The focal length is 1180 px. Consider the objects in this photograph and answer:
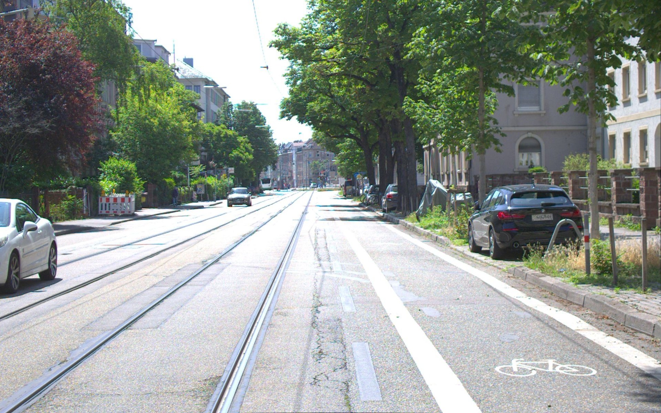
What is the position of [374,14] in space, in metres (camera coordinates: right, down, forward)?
(1.99, -8.08, 50.96)

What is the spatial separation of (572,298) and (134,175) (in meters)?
60.9

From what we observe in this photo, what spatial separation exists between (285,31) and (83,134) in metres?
12.2

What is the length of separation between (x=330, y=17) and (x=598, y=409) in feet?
169

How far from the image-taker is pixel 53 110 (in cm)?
4661

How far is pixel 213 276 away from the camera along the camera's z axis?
60.1 feet

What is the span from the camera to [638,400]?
26.1 feet

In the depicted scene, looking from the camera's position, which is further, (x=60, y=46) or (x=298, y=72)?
(x=298, y=72)

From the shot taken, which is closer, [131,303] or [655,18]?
[655,18]

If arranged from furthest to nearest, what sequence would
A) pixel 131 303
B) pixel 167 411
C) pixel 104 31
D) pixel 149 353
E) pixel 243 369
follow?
1. pixel 104 31
2. pixel 131 303
3. pixel 149 353
4. pixel 243 369
5. pixel 167 411

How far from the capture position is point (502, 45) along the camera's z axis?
99.8 ft

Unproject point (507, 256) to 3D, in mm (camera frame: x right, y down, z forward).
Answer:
(3457, 1031, 22747)

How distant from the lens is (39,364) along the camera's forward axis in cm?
954

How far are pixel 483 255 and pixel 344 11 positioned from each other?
35789 mm

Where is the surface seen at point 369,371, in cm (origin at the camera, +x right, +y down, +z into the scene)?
(32, 129, 907)

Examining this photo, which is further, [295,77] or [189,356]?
[295,77]

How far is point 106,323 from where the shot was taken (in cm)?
1254

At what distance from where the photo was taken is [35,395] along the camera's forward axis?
27.4 ft

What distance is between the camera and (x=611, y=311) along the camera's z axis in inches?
515

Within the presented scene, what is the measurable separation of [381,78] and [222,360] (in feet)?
158

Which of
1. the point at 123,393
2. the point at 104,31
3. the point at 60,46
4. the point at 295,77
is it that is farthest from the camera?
the point at 295,77

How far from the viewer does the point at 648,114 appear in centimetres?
5223

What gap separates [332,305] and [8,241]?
18.9 ft
